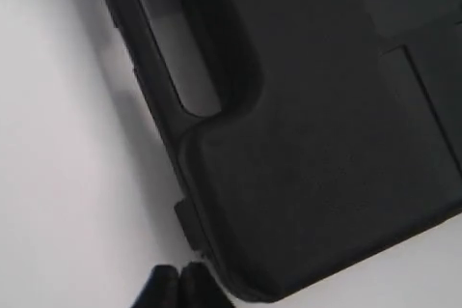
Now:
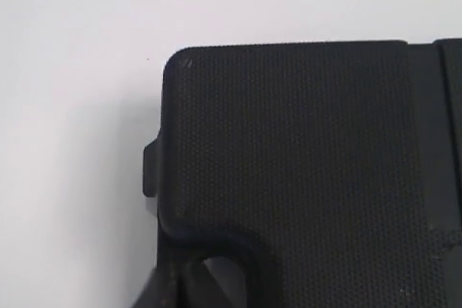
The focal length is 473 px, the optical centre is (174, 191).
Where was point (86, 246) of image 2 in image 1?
out of view
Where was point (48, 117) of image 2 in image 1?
out of view
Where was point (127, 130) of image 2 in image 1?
out of view
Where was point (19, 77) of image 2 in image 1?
out of view
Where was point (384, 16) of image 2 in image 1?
out of view
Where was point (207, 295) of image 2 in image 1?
on the gripper
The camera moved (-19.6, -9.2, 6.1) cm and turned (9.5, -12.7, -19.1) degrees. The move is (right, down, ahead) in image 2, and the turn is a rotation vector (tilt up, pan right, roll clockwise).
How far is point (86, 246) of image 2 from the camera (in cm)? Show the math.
Match in image 1: out of view, so can't triangulate
Estimated depth ≈ 24.6 cm
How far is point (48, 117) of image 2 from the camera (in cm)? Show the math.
Match in image 1: out of view, so can't triangulate
Estimated depth ≈ 26.6 cm
